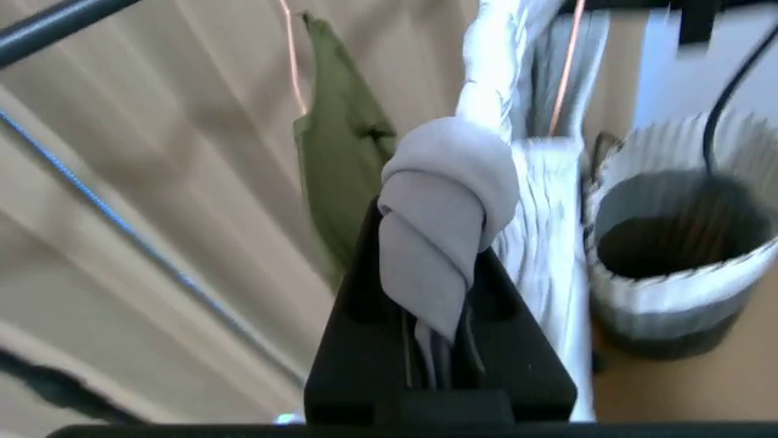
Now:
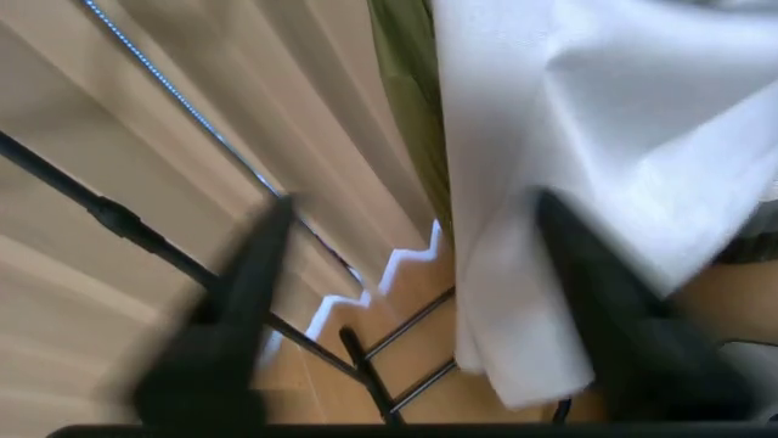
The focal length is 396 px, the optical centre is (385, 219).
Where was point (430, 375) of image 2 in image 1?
out of view
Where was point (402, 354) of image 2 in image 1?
out of view
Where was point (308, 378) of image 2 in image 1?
out of view
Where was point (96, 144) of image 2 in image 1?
[37, 284]
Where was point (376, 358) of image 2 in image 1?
out of view
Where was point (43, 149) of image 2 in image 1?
out of view
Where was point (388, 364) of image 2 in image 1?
out of view
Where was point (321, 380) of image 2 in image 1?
out of view
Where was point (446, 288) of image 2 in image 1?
hidden
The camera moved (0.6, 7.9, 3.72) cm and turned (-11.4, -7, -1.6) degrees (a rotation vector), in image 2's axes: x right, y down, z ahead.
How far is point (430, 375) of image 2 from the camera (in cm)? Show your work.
Same point in image 1: out of view, so can't triangulate
Depth ≈ 105.7 cm
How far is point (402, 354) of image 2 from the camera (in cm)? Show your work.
Same point in image 1: out of view, so can't triangulate
Depth ≈ 111.2 cm
